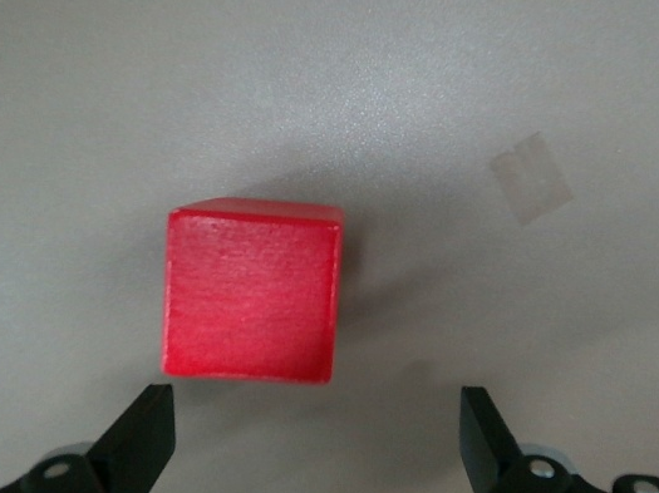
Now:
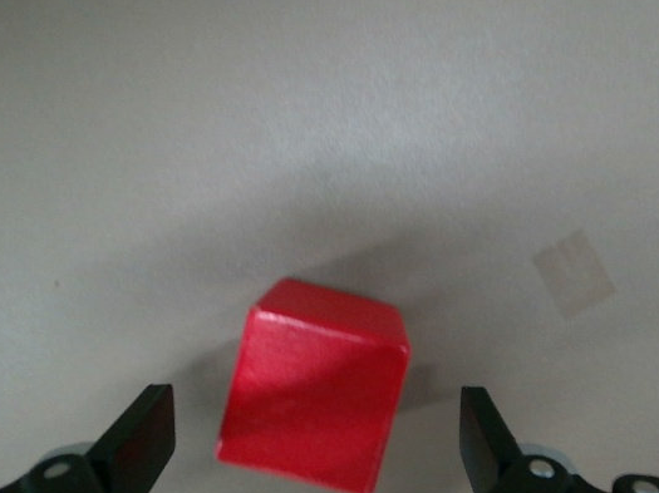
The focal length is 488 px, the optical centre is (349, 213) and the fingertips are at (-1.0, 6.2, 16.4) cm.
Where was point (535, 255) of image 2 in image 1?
[491, 158]
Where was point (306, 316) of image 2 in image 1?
[231, 215]
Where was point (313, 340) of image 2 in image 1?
[238, 235]
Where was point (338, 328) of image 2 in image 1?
[265, 220]
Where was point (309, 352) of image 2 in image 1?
[237, 247]
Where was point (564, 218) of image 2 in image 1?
[522, 123]
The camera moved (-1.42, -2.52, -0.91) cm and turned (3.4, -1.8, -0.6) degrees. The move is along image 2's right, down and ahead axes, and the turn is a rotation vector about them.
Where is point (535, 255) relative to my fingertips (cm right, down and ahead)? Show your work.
In image 1: (491, 158)
Lens distortion: small
Corrected for the turn = (491, 158) rotated by (-3.4, 1.8, 0.6) degrees = (507, 188)
Parallax in y = 188 − 255 = -67 px
Pixels from centre = 188 − 213 = -25 px
Depth = (focal length × move down − pixels from centre × move ahead) ÷ parallax = (488 × (-2.52) − (-25) × (-0.91)) ÷ (-67) = (-1229.76 − 22.75) ÷ (-67) = -1252.51 ÷ (-67) = 18.7 cm
Right of the camera = (x − centre x) × depth ÷ focal length = (535 − 349) × 18.7 ÷ 488 = 7.1 cm
Down from the camera = (y − centre y) × depth ÷ focal length = (255 − 213) × 18.7 ÷ 488 = 1.6 cm
From the fingertips = (right, down, depth) − fingertips = (7.1, 1.6, 18.7) − (-1.0, 6.2, 16.4) = (8.1, -4.6, 2.3) cm
Between the fingers? no
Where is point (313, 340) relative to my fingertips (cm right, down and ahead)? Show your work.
In image 1: (238, 235)
Lens distortion: small
Corrected for the turn = (238, 235) rotated by (-3.4, 1.8, 0.6) degrees = (253, 263)
Parallax in y = 263 − 340 = -77 px
Pixels from centre = 263 − 213 = 50 px
Depth = (focal length × move down − pixels from centre × move ahead) ÷ parallax = (488 × (-2.52) − 50 × (-0.91)) ÷ (-77) = (-1229.76 − (-45.5)) ÷ (-77) = -1184.26 ÷ (-77) = 15.4 cm
Right of the camera = (x − centre x) × depth ÷ focal length = (313 − 349) × 15.4 ÷ 488 = -1.1 cm
Down from the camera = (y − centre y) × depth ÷ focal length = (340 − 213) × 15.4 ÷ 488 = 4.0 cm
From the fingertips = (right, down, depth) − fingertips = (-1.1, 4.0, 15.4) − (-1.0, 6.2, 16.4) = (-0.1, -2.2, -1.0) cm
Between the fingers? no
